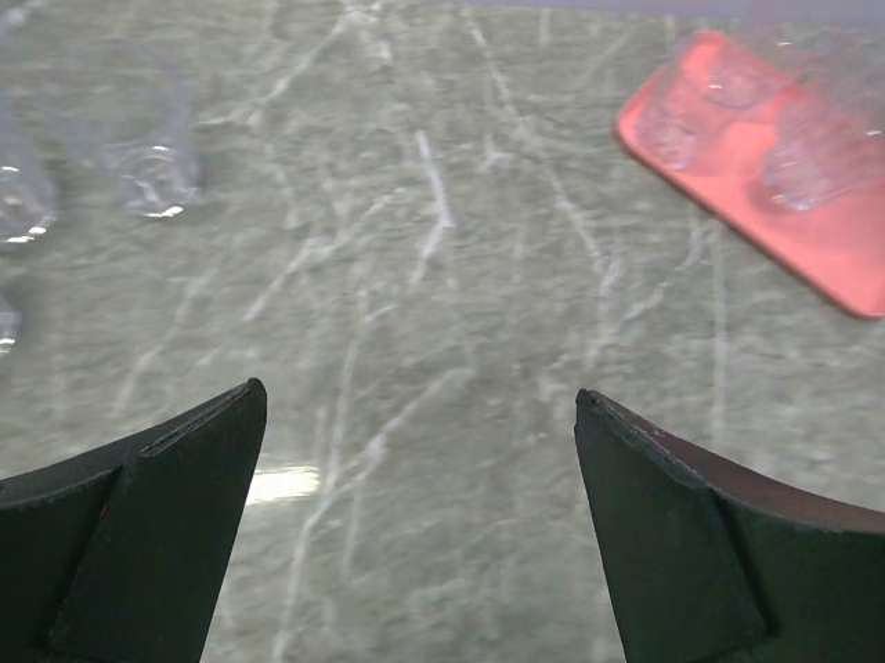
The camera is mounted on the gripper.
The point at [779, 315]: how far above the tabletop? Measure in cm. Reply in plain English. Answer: Relative to the tabletop, the height of the point at [779, 315] is 0.0 centimetres.
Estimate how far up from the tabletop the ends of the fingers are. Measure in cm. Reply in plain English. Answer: The tool tip's height over the tabletop is 23.1 centimetres.
